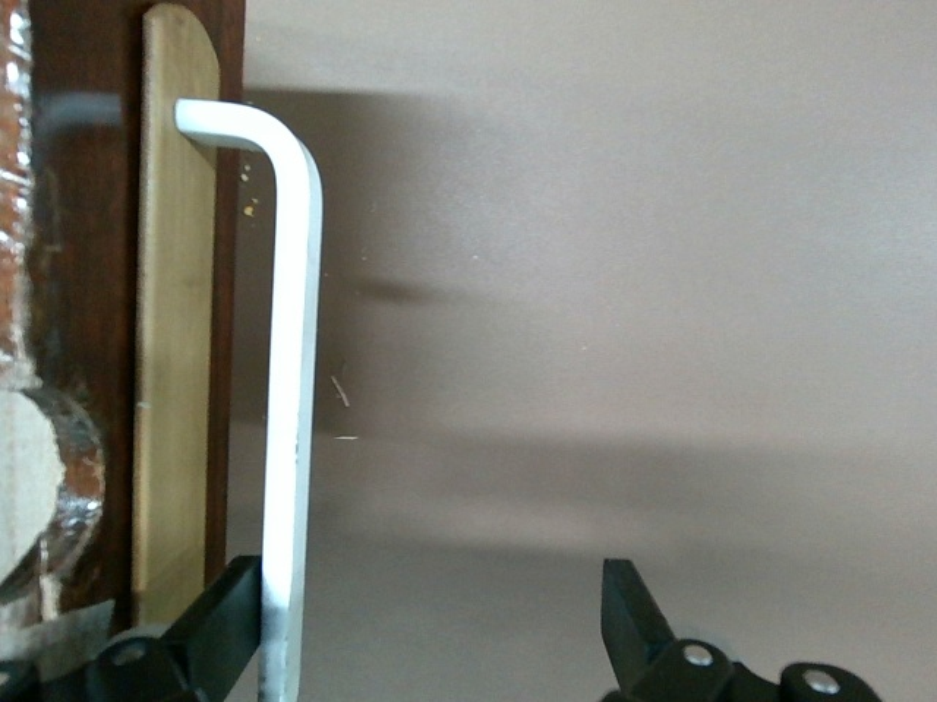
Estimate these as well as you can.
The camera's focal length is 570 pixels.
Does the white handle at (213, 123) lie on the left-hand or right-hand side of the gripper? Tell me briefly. Should be left.
